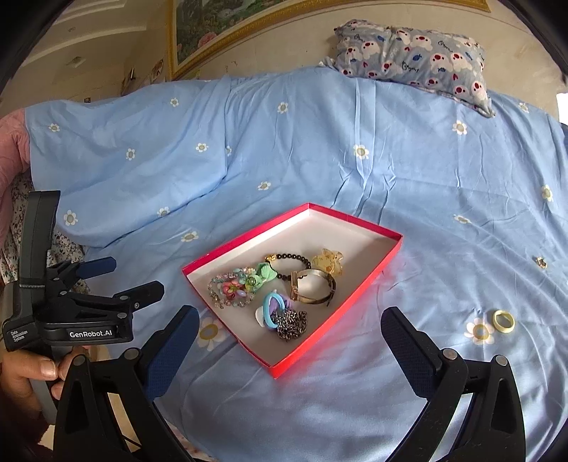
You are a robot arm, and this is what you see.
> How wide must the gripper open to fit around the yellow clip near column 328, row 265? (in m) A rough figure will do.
Approximately 0.04 meters.
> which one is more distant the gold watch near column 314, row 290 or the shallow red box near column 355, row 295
The gold watch is farther.
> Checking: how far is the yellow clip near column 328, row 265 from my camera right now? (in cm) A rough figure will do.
About 29 centimeters.
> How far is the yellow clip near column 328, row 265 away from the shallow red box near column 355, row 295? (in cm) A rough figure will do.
About 7 centimeters.
